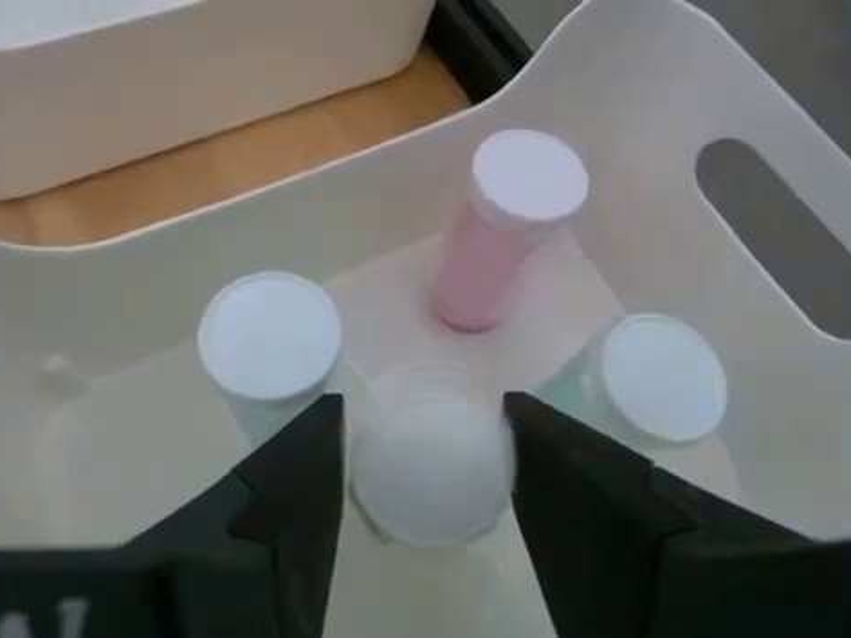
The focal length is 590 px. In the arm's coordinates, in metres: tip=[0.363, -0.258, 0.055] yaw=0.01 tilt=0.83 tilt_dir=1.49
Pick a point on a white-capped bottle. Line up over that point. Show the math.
White-capped bottle: pixel (430, 458)
Going straight down, the gripper lands at: (433, 425)
Offset right in the image: about -0.003 m
Offset up in the image: about -0.009 m
Image right, in the arm's axes = (cos(yaw), sin(yaw)) = (cos(0.01), sin(0.01)) = (1.000, 0.010)
Image up, in the arm's axes = (-sin(yaw), cos(yaw)) = (-0.010, 1.000)
Move = offset right * image right + offset up * image up = -0.003 * (1.000, 0.010) + (-0.009) * (-0.010, 1.000) = (-0.003, -0.009) m
Goal = tip + move = (0.363, -0.258) + (-0.003, -0.009) = (0.360, -0.267) m
Distance to move = sqrt((-0.003)^2 + (-0.009)^2) = 0.009 m
Lined up before the move (within 0.02 m)? 0.009 < 0.02, so yes
